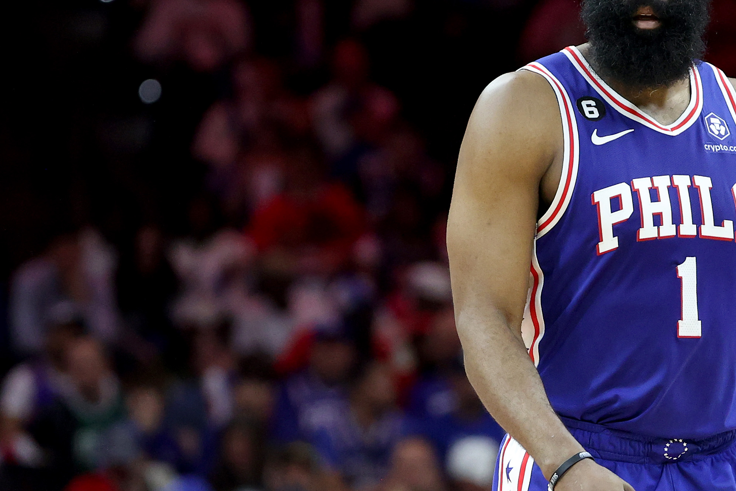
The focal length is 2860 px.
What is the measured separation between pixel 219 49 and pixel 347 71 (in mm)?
971

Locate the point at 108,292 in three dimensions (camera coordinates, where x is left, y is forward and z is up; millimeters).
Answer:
(1604, 17727, -289)

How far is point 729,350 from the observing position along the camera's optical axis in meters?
5.81

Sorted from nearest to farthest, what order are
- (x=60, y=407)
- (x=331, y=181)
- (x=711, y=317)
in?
1. (x=711, y=317)
2. (x=60, y=407)
3. (x=331, y=181)

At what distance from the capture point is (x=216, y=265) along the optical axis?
1777 cm

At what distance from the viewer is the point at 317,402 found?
604 inches

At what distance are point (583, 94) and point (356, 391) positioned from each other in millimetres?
9549

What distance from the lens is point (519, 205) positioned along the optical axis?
565 cm

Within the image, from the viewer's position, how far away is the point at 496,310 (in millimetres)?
5592

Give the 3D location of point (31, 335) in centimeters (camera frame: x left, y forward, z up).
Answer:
(201, 1714, -54)

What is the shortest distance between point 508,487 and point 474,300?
0.43 m

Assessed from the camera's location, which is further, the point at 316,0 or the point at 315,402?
the point at 316,0

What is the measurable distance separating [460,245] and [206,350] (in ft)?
35.5

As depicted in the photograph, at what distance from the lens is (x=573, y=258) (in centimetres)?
572

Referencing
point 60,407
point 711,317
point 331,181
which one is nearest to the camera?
point 711,317

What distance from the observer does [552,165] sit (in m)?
5.76

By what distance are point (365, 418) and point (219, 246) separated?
3101mm

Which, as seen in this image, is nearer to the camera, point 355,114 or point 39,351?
point 39,351

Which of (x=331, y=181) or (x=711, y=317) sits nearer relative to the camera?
(x=711, y=317)

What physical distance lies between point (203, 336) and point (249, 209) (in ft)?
7.73

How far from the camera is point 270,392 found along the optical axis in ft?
51.1

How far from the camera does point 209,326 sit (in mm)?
16778

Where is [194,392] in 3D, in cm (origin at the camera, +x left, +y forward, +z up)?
(93, 1537, -78)
